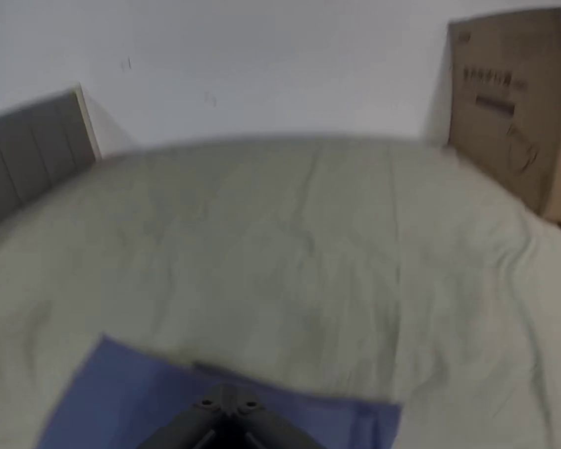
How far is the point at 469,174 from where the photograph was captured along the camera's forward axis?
2.183ft

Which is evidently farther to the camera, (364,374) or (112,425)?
(364,374)

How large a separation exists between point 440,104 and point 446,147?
17.5 cm

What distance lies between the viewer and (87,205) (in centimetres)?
58.5

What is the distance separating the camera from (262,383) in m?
0.20

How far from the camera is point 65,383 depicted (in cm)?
18.0

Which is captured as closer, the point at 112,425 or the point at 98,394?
the point at 112,425

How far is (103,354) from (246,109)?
983 millimetres

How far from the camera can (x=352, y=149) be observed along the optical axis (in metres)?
0.81

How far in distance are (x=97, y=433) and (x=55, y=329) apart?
16.4cm

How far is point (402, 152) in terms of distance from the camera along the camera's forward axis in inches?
31.63

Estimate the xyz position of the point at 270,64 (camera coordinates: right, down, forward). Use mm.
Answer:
(-15, -580, 932)

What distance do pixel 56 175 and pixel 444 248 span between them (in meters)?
1.19

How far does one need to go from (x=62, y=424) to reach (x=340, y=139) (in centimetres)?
98.0

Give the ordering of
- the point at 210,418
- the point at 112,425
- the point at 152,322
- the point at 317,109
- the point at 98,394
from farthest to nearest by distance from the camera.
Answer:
the point at 317,109, the point at 152,322, the point at 98,394, the point at 112,425, the point at 210,418

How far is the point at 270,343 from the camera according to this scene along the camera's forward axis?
0.780 ft

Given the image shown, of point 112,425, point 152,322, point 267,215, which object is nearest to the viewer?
point 112,425

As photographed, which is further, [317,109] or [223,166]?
[317,109]

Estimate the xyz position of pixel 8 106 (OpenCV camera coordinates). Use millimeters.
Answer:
(-1408, -741, 963)

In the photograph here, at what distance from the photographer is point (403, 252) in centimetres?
35.6

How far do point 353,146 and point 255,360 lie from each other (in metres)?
0.76

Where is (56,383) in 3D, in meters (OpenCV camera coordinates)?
(-0.211, 0.148, 0.178)

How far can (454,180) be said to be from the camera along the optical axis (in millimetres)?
611
